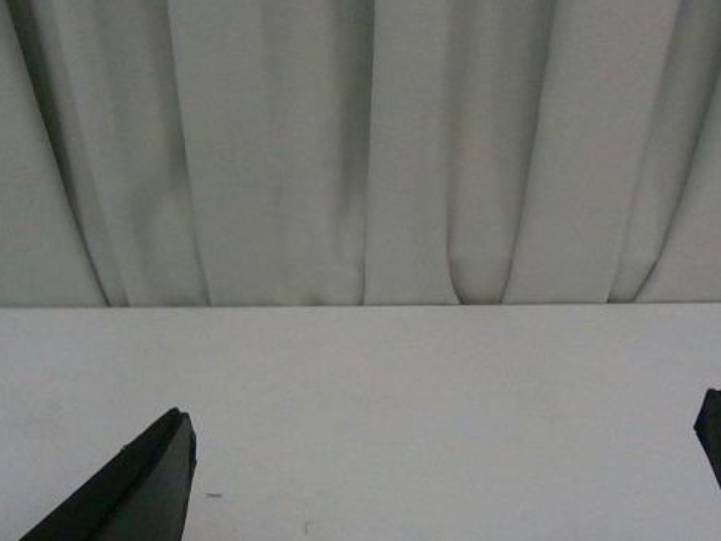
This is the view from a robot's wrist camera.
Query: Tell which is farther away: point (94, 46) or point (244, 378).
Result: point (244, 378)
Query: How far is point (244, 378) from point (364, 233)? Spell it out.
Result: fifteen centimetres
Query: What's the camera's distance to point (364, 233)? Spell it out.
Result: fifty-three centimetres
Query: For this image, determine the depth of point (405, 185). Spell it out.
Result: forty-nine centimetres
